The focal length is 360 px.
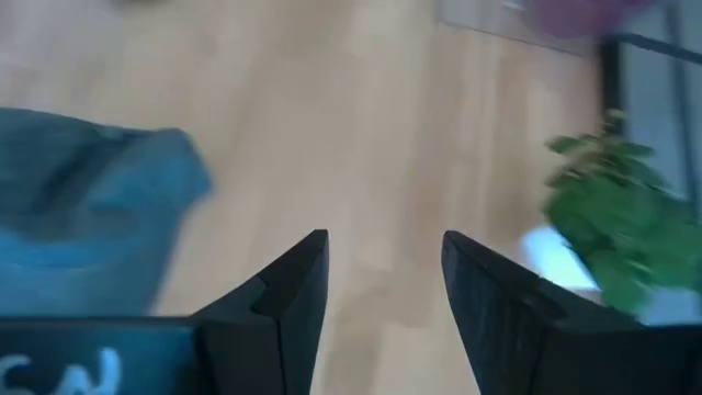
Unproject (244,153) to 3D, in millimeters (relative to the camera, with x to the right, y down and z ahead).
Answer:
(-108, -45, 363)

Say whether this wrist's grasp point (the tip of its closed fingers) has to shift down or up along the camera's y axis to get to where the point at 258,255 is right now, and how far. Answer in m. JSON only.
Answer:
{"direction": "down", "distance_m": 0.036}

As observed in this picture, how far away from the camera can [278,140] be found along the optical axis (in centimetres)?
37.3

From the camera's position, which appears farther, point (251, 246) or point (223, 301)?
point (251, 246)

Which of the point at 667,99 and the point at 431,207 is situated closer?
the point at 431,207

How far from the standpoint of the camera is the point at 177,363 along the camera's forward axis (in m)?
0.036

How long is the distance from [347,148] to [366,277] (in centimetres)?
13.6

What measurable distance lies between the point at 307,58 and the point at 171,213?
8.80 inches

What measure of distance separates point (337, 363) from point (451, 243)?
0.267 metres

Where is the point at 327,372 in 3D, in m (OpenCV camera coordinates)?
(-0.020, 0.158, 0.321)

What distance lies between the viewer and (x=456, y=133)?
0.413 meters

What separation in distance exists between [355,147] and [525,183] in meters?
0.201

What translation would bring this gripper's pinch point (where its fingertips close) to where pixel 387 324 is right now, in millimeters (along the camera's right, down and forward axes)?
(25, 103, 233)

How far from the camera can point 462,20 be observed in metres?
0.459

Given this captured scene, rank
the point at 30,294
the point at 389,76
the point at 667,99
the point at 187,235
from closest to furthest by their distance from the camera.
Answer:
the point at 30,294 → the point at 187,235 → the point at 389,76 → the point at 667,99

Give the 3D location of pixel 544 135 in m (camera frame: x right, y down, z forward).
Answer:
(0.237, -0.075, 0.433)

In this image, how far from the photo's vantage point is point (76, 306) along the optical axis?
0.873ft

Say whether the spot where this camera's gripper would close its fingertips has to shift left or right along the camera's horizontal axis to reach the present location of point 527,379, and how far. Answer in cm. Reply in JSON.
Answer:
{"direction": "right", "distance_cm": 2.2}

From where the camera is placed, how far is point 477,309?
84 millimetres

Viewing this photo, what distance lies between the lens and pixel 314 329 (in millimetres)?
86

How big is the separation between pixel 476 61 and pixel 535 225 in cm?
21.2

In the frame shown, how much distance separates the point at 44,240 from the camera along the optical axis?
257mm

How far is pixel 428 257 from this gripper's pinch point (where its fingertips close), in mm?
270

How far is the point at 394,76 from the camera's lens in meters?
0.420

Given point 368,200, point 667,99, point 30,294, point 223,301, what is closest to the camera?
point 223,301

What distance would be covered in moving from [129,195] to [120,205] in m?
0.010

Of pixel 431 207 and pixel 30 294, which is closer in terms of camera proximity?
pixel 30 294
